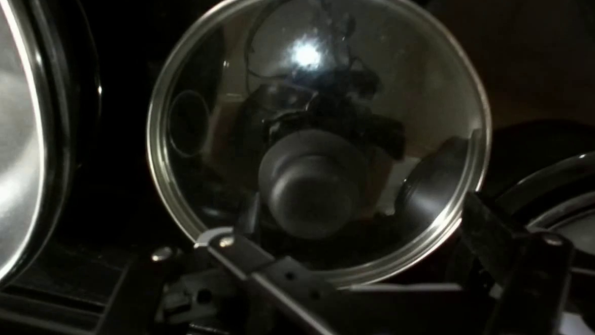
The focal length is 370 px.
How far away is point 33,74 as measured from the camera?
0.125 m

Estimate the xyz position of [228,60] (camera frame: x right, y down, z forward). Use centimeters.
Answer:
(-3.7, -5.8, 20.1)

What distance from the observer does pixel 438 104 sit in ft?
0.672

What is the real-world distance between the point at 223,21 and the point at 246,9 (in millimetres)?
13

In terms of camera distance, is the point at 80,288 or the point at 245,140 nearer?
the point at 245,140

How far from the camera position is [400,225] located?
0.772 feet

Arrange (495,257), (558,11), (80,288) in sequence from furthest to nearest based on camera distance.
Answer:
(80,288), (558,11), (495,257)

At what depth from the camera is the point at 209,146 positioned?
0.734 feet

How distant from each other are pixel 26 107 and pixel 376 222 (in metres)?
0.208

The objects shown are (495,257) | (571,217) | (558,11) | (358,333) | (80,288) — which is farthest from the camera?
(80,288)

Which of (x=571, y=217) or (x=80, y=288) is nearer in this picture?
(x=571, y=217)

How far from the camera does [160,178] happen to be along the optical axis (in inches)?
8.73

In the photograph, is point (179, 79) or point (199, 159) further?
point (199, 159)

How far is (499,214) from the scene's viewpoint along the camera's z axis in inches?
5.40

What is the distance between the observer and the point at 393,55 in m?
0.196

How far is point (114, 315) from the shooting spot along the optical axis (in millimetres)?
85

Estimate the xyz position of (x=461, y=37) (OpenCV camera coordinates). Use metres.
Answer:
(0.086, -0.069, 0.198)

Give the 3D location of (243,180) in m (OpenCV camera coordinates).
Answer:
(-0.034, 0.008, 0.232)

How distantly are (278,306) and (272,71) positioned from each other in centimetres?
14.5

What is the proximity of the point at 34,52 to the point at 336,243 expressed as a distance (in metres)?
0.186

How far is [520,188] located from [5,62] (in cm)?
29.1

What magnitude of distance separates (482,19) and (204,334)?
0.283m

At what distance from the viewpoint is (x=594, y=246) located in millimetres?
237
